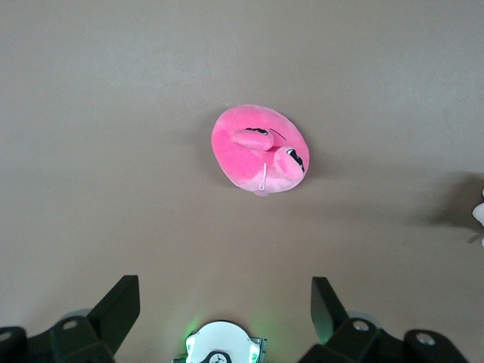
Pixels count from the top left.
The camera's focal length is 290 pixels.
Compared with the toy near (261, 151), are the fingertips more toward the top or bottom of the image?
bottom
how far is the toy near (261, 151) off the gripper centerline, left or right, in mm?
right by 36 millimeters
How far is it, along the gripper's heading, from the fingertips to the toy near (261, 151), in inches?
11.8 inches
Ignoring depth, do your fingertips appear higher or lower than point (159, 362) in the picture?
higher
